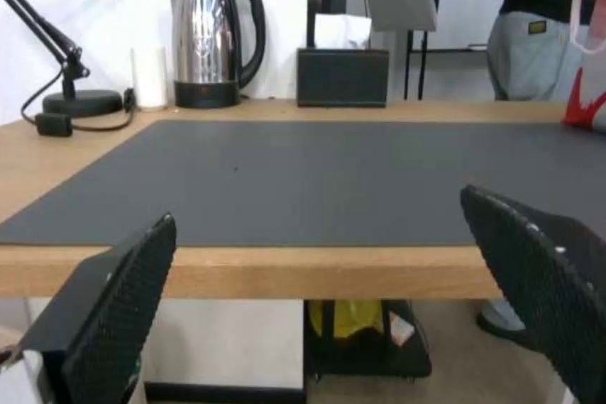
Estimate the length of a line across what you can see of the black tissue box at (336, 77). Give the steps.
Physical span ~ 19.7 cm
Edge pixels: (297, 77), (387, 79)
Span in pixels = sqrt((387 - 297)**2 + (79 - 77)**2) = 90 px
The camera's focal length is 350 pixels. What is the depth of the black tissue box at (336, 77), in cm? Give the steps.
Distance = focal length * physical span / span in pixels = 350 * 19.7 / 90 = 76.6 cm
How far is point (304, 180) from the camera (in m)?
0.361
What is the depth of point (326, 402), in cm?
117.9
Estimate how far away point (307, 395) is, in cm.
119.8
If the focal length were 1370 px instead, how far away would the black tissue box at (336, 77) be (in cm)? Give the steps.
Distance = focal length * physical span / span in pixels = 1370 * 19.7 / 90 = 299.9 cm
